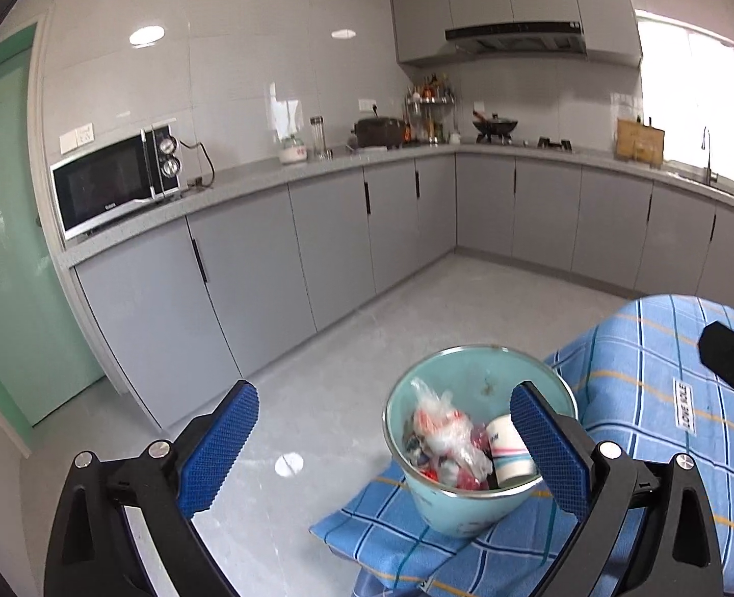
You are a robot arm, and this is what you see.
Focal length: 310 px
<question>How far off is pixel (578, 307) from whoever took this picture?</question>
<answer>Pixel (578, 307) sits about 144.0cm away.</answer>
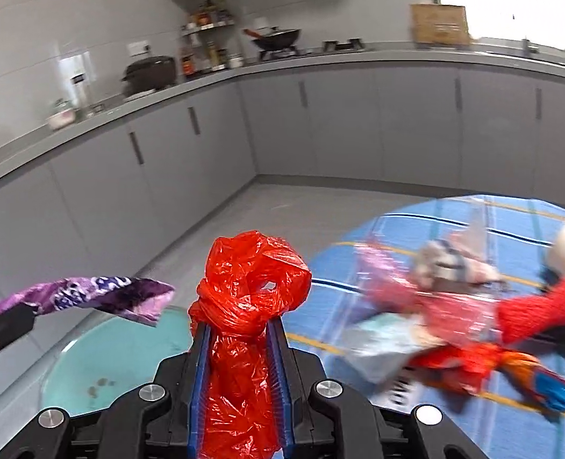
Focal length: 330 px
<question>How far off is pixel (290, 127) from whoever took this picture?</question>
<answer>Pixel (290, 127) sits about 186.7cm away.</answer>
